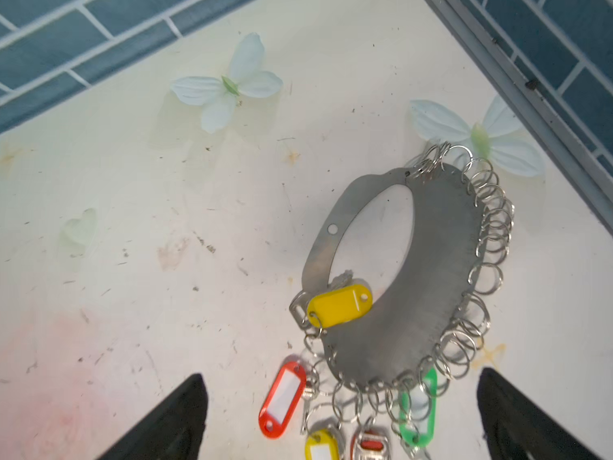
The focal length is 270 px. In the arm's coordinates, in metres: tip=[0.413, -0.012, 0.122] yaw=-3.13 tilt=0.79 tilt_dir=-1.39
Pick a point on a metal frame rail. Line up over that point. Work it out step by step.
Metal frame rail: at (574, 150)
Going straight down, the gripper lands at: (361, 351)
Gap right in the image ≈ 0.203 m
Gap up in the image ≈ 0.164 m
Image right, in the arm's axes = (cos(yaw), sin(yaw)) = (cos(-3.13), sin(-3.13)) = (-1.000, -0.012)
Image up, in the arm's axes = (-sin(yaw), cos(yaw)) = (0.012, -1.000)
Move = gap right × image right + gap up × image up = 0.203 × (-1.000, -0.012) + 0.164 × (0.012, -1.000) = (-0.201, -0.166) m
Goal = tip + move = (0.413, -0.012) + (-0.201, -0.166) = (0.212, -0.178) m
Distance to move = √((-0.201)² + (-0.166)²) = 0.261 m
Lined up before moving (within 0.02 m)? 0.261 ≥ 0.02, so no
